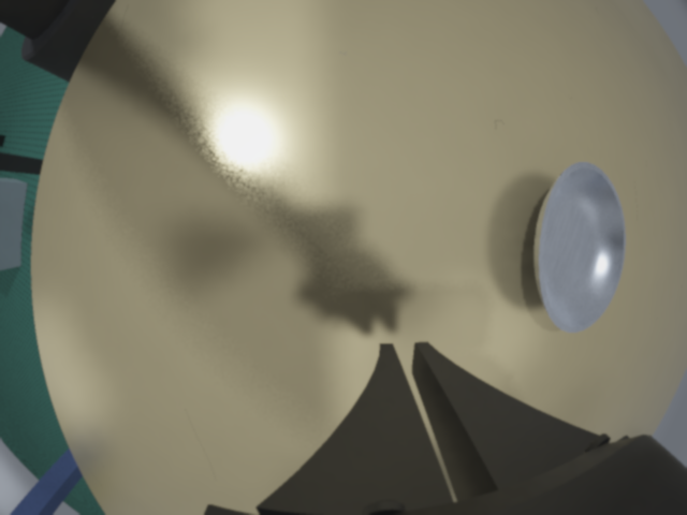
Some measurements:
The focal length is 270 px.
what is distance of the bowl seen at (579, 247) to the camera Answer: Around 113 millimeters
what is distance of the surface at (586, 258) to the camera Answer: Around 114 millimeters
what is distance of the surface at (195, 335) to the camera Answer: Around 107 millimeters
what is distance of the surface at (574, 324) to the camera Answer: Around 101 millimeters
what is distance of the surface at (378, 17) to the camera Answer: Around 94 millimeters
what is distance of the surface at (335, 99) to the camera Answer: Around 99 millimeters
